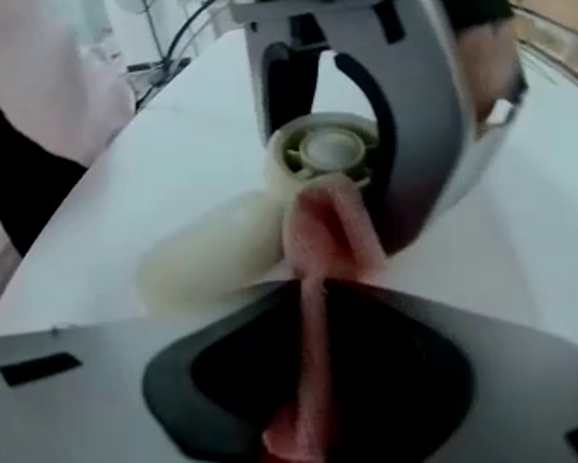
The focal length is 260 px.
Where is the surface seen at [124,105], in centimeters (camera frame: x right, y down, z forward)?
(-20.4, -13.8, 26.4)

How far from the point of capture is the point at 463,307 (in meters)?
0.12

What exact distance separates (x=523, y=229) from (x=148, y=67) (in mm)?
2851

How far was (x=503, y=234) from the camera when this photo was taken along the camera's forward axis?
13.3 cm

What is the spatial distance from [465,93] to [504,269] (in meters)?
0.12

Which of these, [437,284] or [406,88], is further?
[437,284]

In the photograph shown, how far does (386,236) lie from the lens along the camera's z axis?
0.348 feet

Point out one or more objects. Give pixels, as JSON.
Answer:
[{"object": "pink cloth", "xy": [319, 234]}]

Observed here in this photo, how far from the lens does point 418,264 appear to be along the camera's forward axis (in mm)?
134

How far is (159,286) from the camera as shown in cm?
13.8

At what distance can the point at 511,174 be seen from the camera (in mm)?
156

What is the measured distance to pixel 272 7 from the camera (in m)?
0.09

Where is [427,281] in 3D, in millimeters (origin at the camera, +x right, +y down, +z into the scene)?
(70, 29, 128)

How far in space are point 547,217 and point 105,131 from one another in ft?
1.29

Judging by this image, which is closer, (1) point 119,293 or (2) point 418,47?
(2) point 418,47

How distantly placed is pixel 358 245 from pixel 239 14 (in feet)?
0.43

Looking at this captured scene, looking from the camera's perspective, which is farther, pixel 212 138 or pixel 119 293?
pixel 212 138

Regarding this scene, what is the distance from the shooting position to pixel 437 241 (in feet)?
0.46
